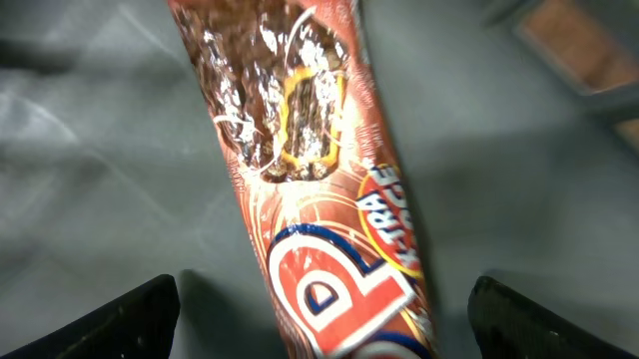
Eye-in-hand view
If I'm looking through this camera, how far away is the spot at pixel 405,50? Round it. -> I'd say 0.10 metres.
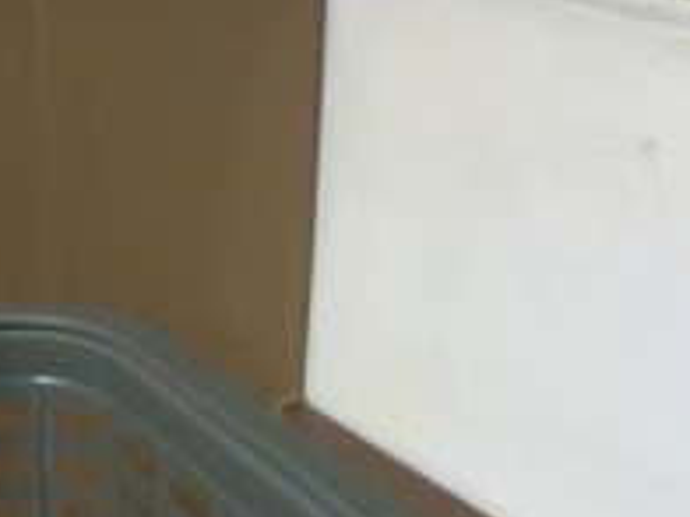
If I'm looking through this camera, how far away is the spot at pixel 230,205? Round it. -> I'd say 0.76 metres.
